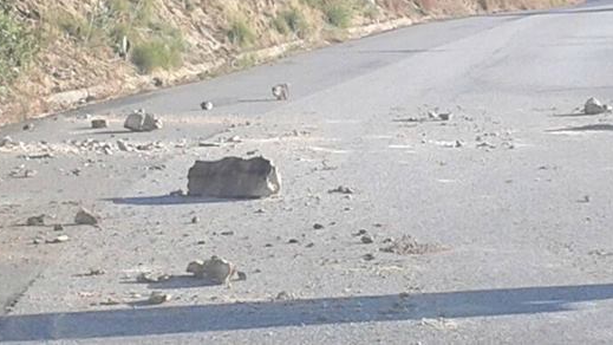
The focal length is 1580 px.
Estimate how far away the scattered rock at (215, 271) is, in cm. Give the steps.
Endpoints: (188, 263), (236, 277)
True span ≈ 25.7 cm
Span in the image = √((236 − 188)² + (277 − 263)²) = 50 px
Depth = focal length × true span ÷ span in the image = 1580 × 25.7 ÷ 50 = 812.1 cm
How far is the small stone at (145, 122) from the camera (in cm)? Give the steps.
Endpoints: (123, 123), (162, 123)
True span ≈ 36.5 cm
Span in the image = 162 − 123 = 39 px
Depth = focal length × true span ÷ span in the image = 1580 × 36.5 ÷ 39 = 1478.7 cm
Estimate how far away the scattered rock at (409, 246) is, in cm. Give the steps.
Endpoints: (379, 247), (439, 247)
True span ≈ 34.1 cm
Span in the image = 439 − 379 = 60 px
Depth = focal length × true span ÷ span in the image = 1580 × 34.1 ÷ 60 = 898.0 cm
